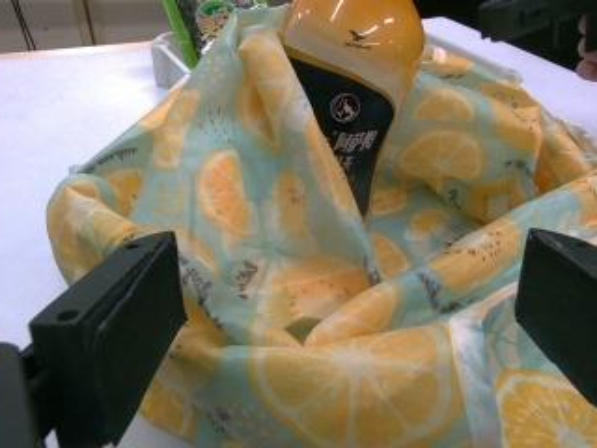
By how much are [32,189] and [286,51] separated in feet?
0.614

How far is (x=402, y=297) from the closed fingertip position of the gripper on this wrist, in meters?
0.024

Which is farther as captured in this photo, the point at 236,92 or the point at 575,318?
the point at 236,92

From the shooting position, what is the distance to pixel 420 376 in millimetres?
91

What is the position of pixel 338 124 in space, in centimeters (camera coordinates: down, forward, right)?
(-4.2, 16.9, 1.7)

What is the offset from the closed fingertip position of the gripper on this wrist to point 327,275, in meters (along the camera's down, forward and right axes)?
(0.011, 0.030, -0.003)

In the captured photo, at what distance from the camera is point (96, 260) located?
108 mm

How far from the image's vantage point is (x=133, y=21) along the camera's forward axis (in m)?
1.389

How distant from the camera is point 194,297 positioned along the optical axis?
9.6cm

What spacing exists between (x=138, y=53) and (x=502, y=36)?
0.340 metres

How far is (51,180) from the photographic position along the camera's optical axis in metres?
0.258

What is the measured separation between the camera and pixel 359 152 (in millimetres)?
180

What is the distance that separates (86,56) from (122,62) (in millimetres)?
36

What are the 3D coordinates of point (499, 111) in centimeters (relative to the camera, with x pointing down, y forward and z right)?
(-6.4, 22.6, 11.4)

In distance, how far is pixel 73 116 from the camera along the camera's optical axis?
0.317m

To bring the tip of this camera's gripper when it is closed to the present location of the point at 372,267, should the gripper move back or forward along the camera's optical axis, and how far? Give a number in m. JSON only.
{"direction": "forward", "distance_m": 0.023}

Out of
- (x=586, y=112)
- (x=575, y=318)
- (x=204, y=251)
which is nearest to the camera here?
(x=575, y=318)

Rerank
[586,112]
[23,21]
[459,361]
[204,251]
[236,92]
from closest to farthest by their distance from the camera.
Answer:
1. [459,361]
2. [204,251]
3. [236,92]
4. [586,112]
5. [23,21]

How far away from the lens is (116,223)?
0.106m

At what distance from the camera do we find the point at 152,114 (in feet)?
0.529

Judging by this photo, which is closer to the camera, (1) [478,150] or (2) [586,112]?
(1) [478,150]

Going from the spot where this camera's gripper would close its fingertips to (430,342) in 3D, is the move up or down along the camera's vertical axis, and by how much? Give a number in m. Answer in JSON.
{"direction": "down", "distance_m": 0.021}

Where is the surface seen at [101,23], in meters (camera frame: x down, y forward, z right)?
(-0.660, 1.343, -0.647)

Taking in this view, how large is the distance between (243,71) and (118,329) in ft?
0.383

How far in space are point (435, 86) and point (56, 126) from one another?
0.269 m

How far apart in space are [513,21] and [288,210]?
23.2cm

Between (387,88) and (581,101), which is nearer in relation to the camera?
(387,88)
